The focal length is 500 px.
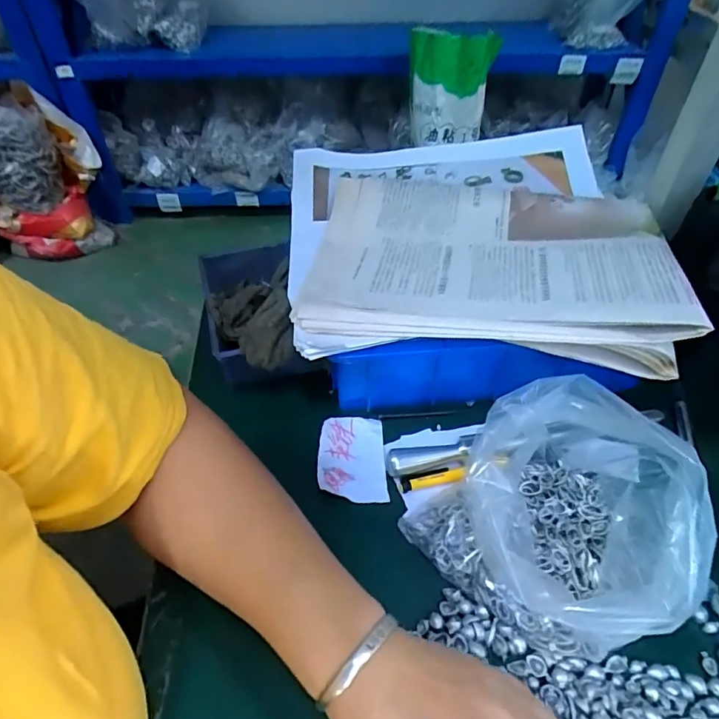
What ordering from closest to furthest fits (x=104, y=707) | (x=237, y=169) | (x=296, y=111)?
(x=104, y=707), (x=296, y=111), (x=237, y=169)

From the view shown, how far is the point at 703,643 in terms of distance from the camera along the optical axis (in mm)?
312

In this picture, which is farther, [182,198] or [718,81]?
[182,198]

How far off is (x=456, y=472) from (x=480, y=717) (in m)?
0.175

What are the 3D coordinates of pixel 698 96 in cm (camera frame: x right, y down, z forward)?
(25.3, -19.6, 36.8)

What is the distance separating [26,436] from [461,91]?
141.7 centimetres

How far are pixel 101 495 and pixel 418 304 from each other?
23.4 cm

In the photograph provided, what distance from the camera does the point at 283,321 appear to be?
0.399 m

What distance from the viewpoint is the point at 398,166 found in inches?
19.78

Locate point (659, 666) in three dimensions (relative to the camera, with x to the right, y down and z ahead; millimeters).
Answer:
(181, 185, 302)

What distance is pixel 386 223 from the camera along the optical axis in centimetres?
44.5

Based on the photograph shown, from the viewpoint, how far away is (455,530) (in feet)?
1.135

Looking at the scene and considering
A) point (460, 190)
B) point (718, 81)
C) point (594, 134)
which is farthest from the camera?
point (594, 134)

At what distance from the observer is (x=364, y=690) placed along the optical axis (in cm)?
23.6

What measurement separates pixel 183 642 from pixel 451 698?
17.3 cm

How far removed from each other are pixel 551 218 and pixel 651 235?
84 mm

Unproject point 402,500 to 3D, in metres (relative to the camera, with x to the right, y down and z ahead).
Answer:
(0.033, 0.106, 0.377)

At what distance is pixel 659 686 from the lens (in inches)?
11.52

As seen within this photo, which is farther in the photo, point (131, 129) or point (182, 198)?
point (131, 129)

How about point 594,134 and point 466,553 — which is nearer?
point 466,553

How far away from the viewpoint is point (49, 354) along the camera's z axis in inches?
8.10

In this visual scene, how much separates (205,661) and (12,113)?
216.7 centimetres

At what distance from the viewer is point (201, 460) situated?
0.284 m
